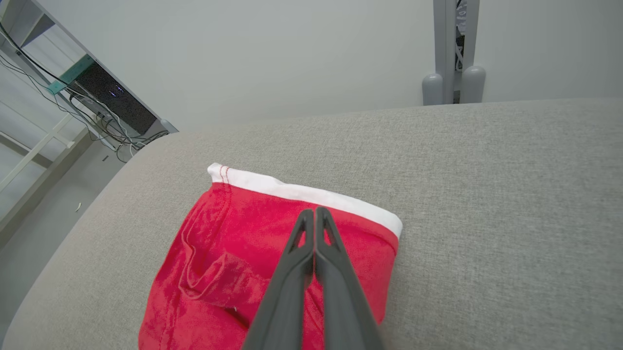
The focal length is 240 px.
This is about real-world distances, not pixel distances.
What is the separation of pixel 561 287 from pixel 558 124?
14.8cm

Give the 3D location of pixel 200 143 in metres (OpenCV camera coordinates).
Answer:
(-0.198, -0.056, 0.434)

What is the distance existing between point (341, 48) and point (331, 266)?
51.8 cm

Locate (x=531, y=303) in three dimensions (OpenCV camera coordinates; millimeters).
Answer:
(125, 73, 129)

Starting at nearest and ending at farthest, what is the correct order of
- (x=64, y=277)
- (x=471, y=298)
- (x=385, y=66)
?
(x=471, y=298)
(x=64, y=277)
(x=385, y=66)

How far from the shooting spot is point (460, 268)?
0.504 ft

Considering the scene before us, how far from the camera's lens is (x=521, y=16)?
35.7 cm

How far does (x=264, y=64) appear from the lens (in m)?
0.582

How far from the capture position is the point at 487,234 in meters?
0.160

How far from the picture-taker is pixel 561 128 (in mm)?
195

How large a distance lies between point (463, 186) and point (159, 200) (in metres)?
0.380

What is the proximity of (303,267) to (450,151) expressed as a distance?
0.201 meters

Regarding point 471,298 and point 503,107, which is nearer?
point 471,298

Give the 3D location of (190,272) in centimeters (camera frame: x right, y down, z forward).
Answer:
(-8.0, 6.6, 15.9)

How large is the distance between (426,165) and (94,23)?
85.7 cm

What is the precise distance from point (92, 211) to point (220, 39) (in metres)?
0.448

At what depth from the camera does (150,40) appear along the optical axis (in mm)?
599

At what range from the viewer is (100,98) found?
3.908ft

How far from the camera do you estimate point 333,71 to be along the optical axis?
0.545m

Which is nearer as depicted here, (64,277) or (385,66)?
(64,277)

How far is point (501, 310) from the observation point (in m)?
0.132

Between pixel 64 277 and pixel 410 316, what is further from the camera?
pixel 64 277

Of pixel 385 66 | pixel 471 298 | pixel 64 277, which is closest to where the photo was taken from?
pixel 471 298
